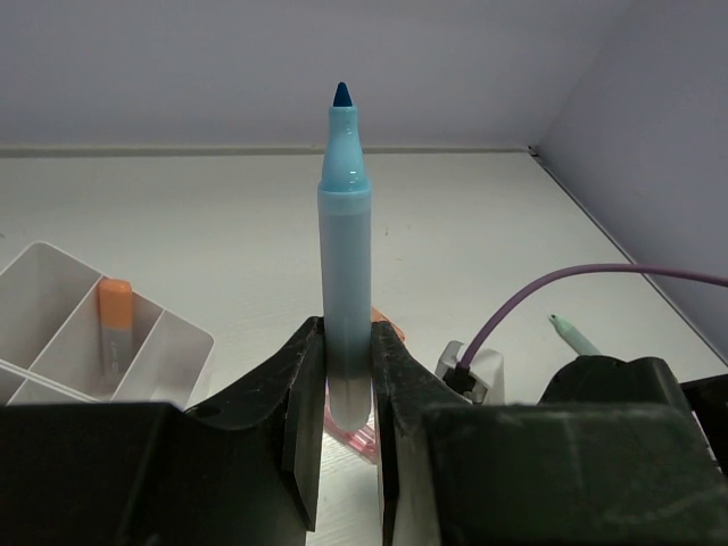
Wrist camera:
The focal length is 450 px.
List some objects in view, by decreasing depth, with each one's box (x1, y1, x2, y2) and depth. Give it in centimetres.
white divided tray: [0, 242, 214, 408]; 37.3 cm
orange marker: [99, 279, 133, 380]; 34.5 cm
white plastic block: [436, 340, 505, 405]; 32.7 cm

